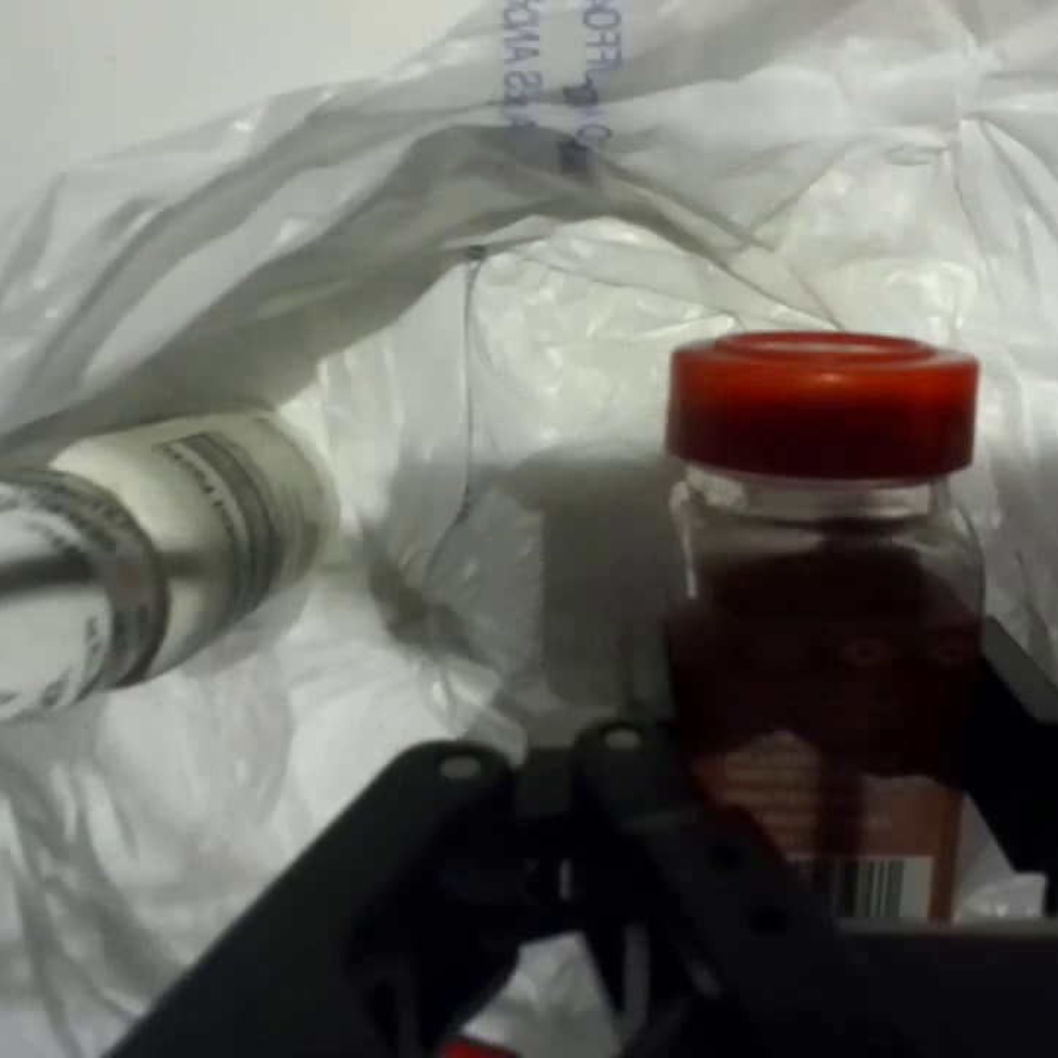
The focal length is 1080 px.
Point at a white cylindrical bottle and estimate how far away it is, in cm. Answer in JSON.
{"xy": [204, 506], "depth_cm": 19.1}
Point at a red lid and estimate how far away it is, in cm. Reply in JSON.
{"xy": [822, 419], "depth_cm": 13.6}
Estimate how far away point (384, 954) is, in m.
0.092
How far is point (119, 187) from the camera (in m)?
0.195
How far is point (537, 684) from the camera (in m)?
0.243
